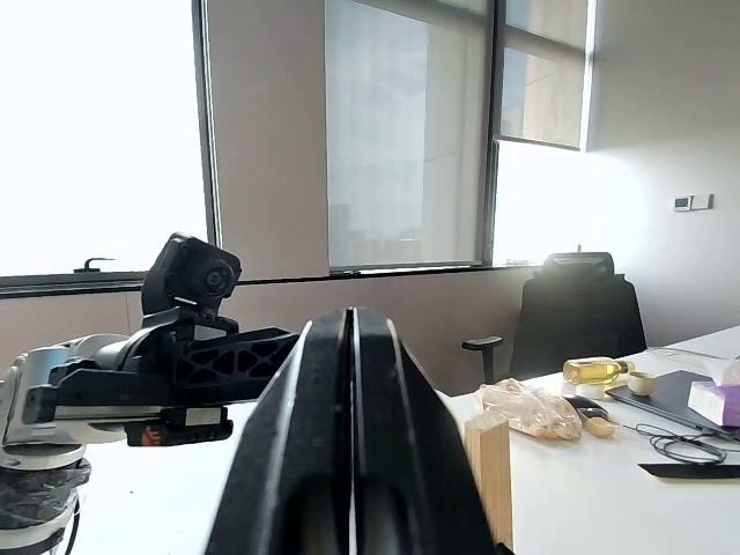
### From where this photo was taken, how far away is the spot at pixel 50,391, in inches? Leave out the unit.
6

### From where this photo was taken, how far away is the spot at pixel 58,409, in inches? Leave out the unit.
6

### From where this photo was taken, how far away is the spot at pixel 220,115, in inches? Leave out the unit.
53

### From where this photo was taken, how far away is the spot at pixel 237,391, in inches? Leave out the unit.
7

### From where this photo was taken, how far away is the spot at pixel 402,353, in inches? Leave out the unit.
3

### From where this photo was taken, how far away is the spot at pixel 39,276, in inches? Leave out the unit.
49

